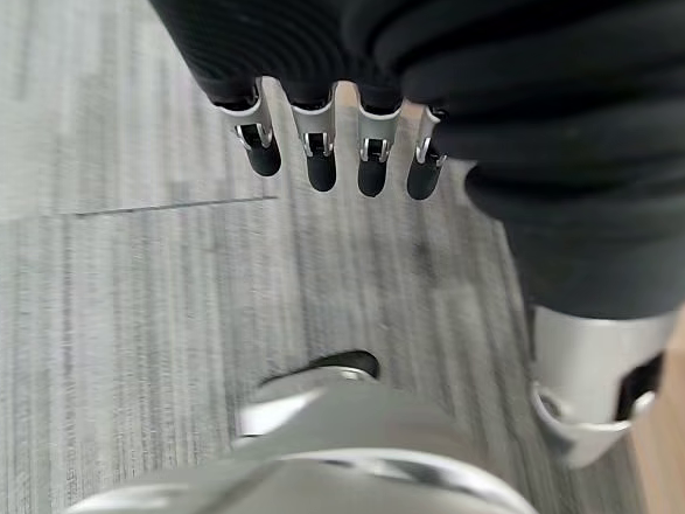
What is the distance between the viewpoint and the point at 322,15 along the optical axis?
6.7 centimetres

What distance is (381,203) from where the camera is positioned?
2.007 feet

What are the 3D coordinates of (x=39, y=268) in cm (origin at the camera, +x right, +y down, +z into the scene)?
(-44.7, 1.7, 53.9)

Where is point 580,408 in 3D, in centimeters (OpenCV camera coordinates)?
(6.3, 4.0, 9.4)

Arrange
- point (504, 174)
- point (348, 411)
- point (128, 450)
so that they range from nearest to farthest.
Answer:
point (504, 174), point (348, 411), point (128, 450)

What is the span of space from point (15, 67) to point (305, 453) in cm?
81.7

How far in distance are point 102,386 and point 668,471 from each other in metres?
0.823

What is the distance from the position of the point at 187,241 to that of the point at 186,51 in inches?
20.71

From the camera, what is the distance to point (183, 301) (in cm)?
54.5

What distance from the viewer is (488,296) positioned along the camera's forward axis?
23.18 inches

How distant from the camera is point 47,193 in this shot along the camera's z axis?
0.569 meters

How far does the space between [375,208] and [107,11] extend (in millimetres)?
585

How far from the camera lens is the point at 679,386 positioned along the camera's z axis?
52.6 centimetres

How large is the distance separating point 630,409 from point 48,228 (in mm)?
700

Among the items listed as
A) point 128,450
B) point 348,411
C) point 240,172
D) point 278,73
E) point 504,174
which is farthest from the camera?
point 240,172

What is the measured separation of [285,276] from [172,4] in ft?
1.664

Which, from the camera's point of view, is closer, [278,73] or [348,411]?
[278,73]

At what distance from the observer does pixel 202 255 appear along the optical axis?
0.565 m

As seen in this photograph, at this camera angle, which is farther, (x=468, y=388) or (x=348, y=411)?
(x=468, y=388)

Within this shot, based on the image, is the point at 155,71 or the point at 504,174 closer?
the point at 504,174

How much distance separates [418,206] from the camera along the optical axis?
616 millimetres

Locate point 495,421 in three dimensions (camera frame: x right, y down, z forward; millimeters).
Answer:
(233, 251, 542)

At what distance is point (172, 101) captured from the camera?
0.626 m
